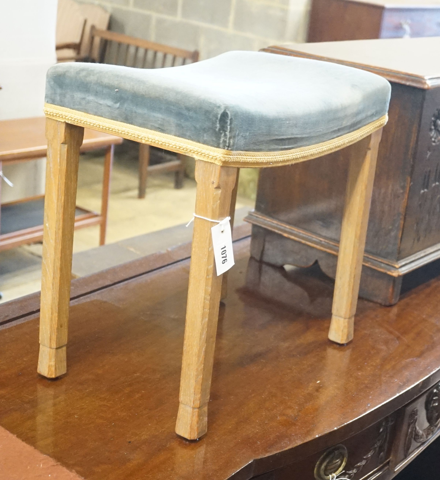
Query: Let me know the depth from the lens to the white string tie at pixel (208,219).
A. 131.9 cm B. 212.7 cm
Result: A.
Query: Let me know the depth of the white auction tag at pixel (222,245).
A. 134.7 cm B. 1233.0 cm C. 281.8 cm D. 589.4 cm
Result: A.
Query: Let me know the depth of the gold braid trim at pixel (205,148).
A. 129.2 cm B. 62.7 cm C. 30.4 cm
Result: A.
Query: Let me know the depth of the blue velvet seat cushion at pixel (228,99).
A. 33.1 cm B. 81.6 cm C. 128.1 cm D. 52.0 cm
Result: C.
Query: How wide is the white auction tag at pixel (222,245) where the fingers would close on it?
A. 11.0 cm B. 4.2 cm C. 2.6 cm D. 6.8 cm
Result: C.
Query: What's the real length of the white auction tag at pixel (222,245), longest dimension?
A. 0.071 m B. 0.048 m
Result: A.
